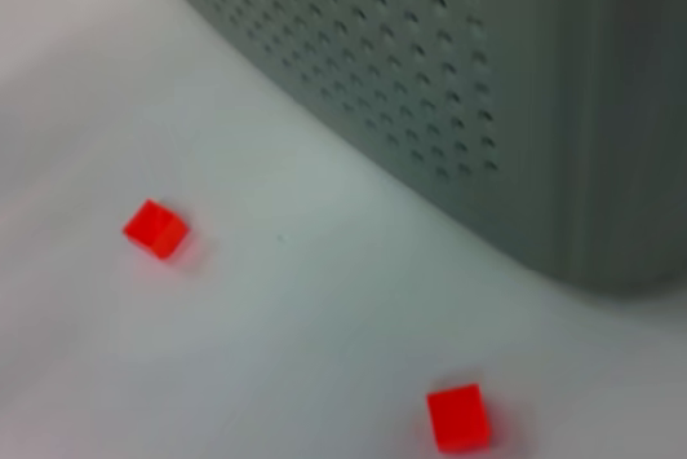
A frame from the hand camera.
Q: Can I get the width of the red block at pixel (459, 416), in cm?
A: Just about 1.7 centimeters.
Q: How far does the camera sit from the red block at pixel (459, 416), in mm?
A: Roughly 227 millimeters from the viewpoint.
